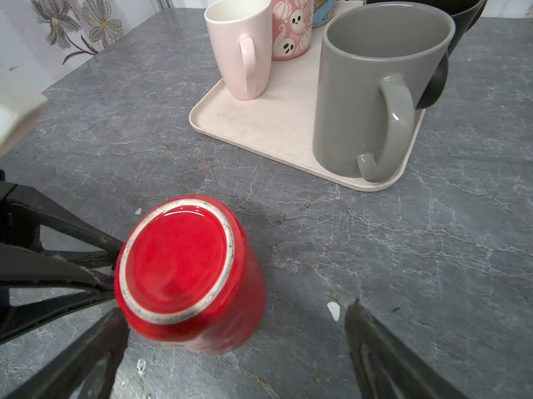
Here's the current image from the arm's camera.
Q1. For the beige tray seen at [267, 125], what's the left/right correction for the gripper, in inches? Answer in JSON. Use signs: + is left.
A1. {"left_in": -1.8}

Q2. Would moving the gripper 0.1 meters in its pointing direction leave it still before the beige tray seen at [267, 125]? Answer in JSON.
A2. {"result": true}

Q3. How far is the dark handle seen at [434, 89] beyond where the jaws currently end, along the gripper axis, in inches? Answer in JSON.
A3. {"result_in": 5.2}

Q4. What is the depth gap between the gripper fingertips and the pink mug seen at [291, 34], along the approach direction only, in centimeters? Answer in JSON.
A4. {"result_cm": 34.3}

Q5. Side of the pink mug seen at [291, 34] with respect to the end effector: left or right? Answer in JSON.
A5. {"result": "right"}

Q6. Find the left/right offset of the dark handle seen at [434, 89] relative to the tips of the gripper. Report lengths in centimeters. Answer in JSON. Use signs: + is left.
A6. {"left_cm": -16.1}

